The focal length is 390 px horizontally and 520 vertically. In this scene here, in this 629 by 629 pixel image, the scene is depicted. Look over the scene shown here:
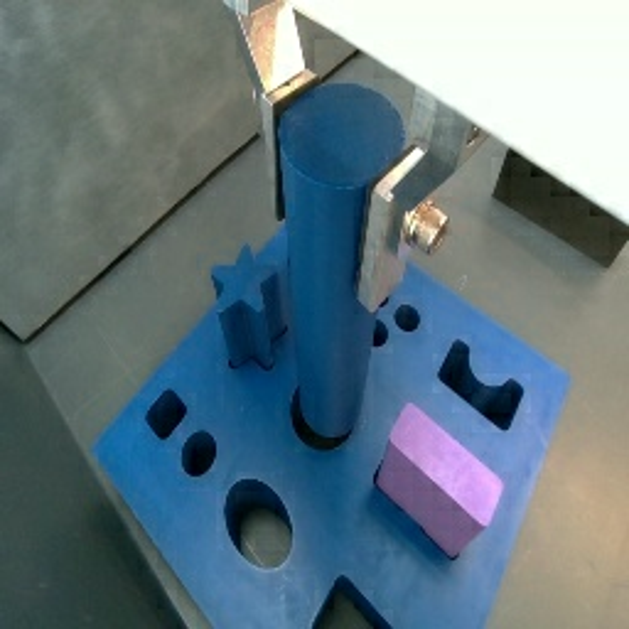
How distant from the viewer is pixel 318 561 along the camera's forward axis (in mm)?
215

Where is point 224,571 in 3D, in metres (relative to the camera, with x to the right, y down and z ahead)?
(-0.046, 0.107, 0.215)

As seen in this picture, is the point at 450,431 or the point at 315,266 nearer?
the point at 315,266

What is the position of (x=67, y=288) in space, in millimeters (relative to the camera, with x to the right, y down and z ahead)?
(-227, -20, 361)

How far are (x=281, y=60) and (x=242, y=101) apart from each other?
13.67 inches

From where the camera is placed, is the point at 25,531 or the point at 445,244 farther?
the point at 445,244

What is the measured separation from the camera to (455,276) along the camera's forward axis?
1.197ft

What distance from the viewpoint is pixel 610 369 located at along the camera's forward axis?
315 millimetres

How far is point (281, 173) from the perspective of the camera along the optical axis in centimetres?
14.8

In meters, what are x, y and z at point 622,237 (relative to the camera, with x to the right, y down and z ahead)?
(0.283, -0.054, 0.341)

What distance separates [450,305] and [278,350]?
131 mm

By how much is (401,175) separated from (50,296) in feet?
1.18

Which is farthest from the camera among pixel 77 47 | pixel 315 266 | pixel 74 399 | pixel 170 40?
pixel 170 40

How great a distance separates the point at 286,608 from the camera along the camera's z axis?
20.6 centimetres

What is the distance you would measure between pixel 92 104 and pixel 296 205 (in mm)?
334

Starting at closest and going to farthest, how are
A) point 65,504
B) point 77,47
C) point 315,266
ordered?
point 315,266, point 65,504, point 77,47

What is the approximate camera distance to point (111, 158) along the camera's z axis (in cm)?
37.8

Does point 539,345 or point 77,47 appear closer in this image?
point 539,345

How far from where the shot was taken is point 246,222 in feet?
1.33

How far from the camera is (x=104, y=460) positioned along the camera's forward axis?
246mm

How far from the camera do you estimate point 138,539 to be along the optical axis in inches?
10.71

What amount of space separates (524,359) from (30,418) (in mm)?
355
